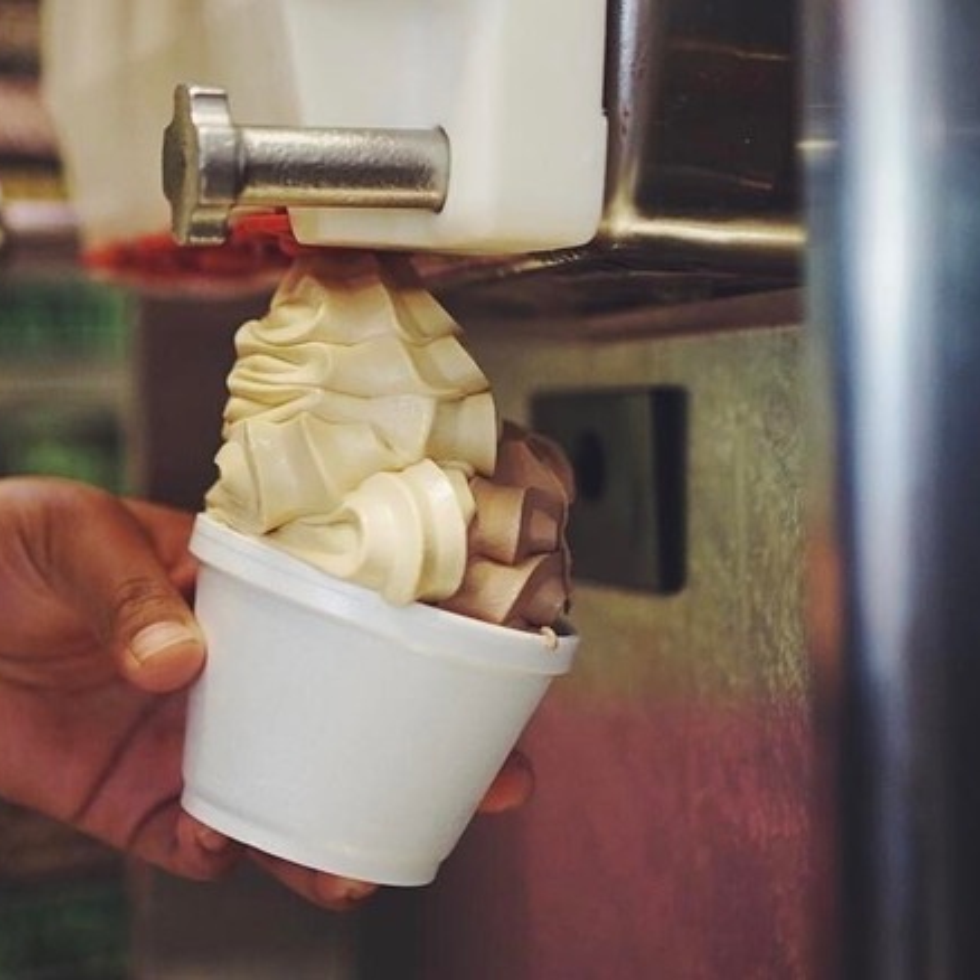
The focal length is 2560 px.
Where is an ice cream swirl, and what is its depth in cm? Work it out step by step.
Location: (359, 428)
Opposite edges: (323, 258), (390, 598)
Size in pixels = √((390 − 323)² + (598 − 258)²) = 347 px
True size ≈ 8.4 cm
Distance = focal length × true size ÷ size in pixels = 2560 × 8.4 ÷ 347 = 62.0 cm
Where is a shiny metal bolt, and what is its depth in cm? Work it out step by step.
Location: (287, 166)
Opposite edges: (162, 164), (446, 171)
Size in pixels = √((446 − 162)² + (171 − 164)²) = 284 px
True size ≈ 6.4 cm
Distance = focal length × true size ÷ size in pixels = 2560 × 6.4 ÷ 284 = 57.7 cm
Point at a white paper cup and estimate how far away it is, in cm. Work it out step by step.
Location: (347, 714)
Opposite edges: (209, 661), (500, 768)
Size in pixels = √((500 − 209)² + (768 − 661)²) = 310 px
True size ≈ 7.5 cm
Distance = focal length × true size ÷ size in pixels = 2560 × 7.5 ÷ 310 = 61.9 cm
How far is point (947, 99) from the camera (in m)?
0.504
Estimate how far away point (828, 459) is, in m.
0.504
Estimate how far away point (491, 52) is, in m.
0.585
